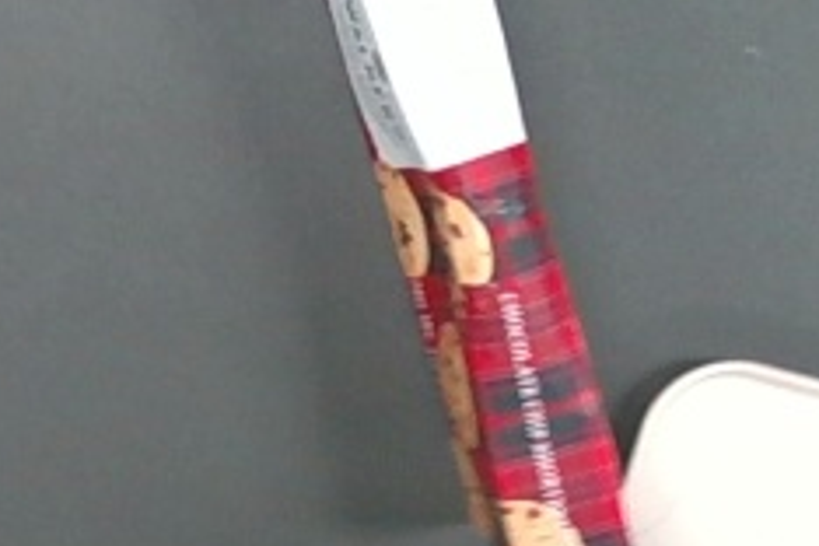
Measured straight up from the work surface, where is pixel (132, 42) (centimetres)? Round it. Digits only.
0
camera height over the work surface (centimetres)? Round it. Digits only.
53
